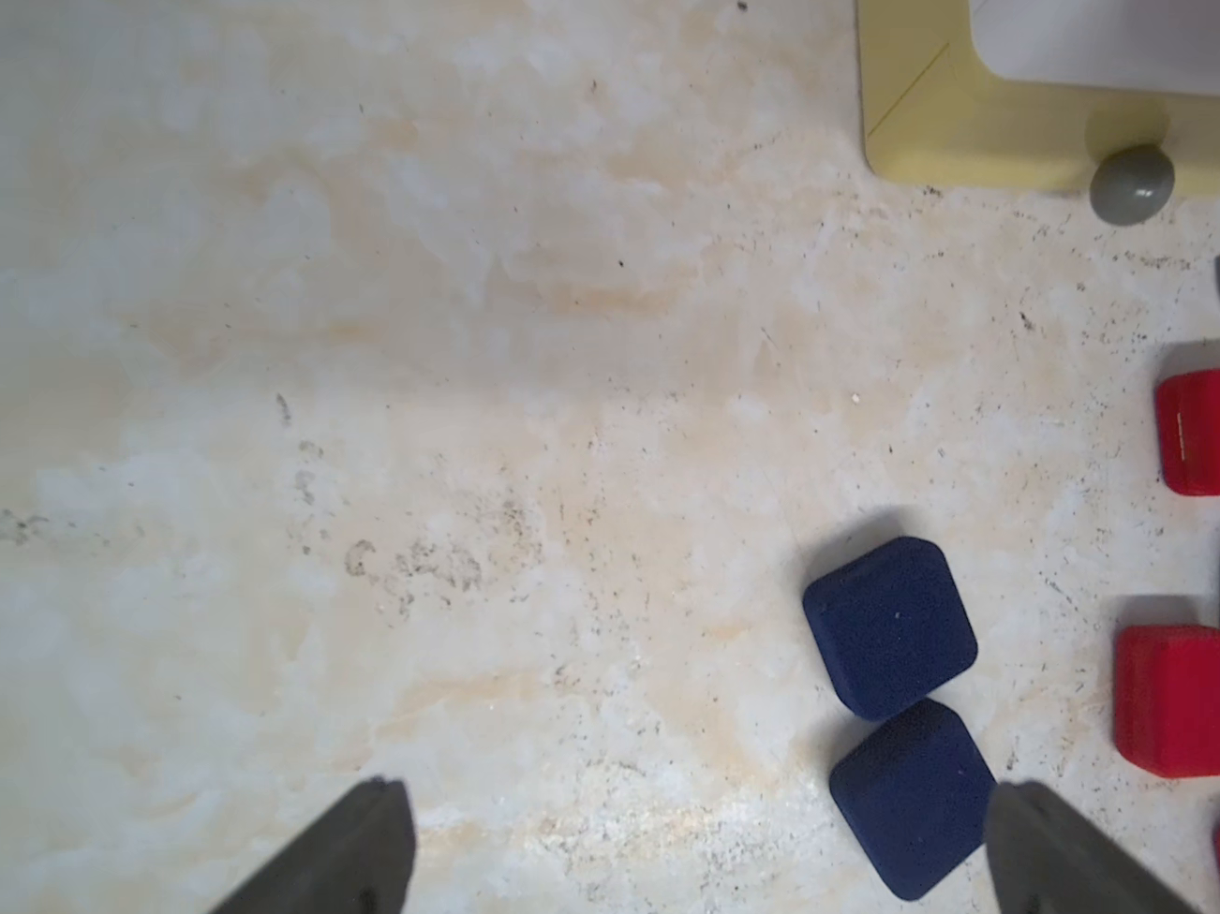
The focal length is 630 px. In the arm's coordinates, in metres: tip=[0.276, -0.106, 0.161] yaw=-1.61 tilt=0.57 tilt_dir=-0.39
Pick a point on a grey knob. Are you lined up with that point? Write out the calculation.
Grey knob: pixel (1137, 178)
Going straight down, the gripper lands at: (596, 610)
Gap right in the picture ≈ 0.202 m
Gap up in the picture ≈ 0.155 m
Picture right, in the arm's axes = (cos(yaw), sin(yaw)) = (cos(-1.61), sin(-1.61)) = (-0.039, -0.999)
Picture up, in the arm's axes = (-sin(yaw), cos(yaw)) = (0.999, -0.039)
Move = gap right · picture right + gap up · picture up = 0.202 · (-0.039, -0.999) + 0.155 · (0.999, -0.039) = (0.147, -0.208) m
Goal = tip + move = (0.276, -0.106) + (0.147, -0.208) = (0.423, -0.314) m
Length of the move = √(0.147² + (-0.208)²) = 0.255 m
Lined up (within 0.02 m)? 0.255 ≥ 0.02, so no
